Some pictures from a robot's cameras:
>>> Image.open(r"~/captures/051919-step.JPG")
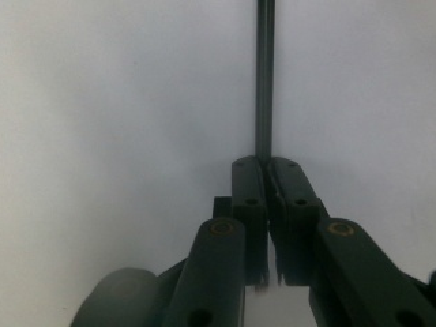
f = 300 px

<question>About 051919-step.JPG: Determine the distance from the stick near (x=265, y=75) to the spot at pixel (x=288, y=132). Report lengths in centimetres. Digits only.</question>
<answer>2.1</answer>
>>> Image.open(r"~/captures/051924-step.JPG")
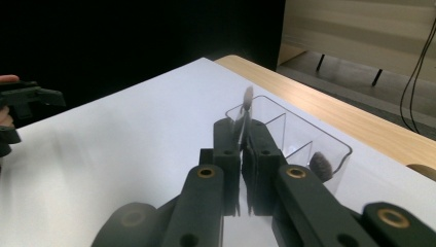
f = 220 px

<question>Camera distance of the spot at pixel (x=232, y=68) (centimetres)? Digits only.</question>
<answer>62.3</answer>
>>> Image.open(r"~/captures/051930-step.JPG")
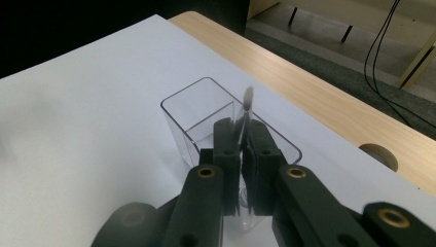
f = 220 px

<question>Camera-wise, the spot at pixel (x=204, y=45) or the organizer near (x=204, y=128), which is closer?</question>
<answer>organizer near (x=204, y=128)</answer>
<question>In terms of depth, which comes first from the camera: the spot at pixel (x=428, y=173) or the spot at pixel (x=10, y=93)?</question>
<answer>spot at pixel (x=428, y=173)</answer>
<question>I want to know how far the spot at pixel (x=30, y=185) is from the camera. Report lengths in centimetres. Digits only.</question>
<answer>28.3</answer>
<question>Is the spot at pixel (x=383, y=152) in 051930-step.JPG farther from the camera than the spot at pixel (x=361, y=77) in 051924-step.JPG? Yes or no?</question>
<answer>No.</answer>
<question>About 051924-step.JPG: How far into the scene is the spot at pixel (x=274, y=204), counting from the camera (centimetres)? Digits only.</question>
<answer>7.8</answer>
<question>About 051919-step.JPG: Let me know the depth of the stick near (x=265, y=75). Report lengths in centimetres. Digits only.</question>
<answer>10.0</answer>
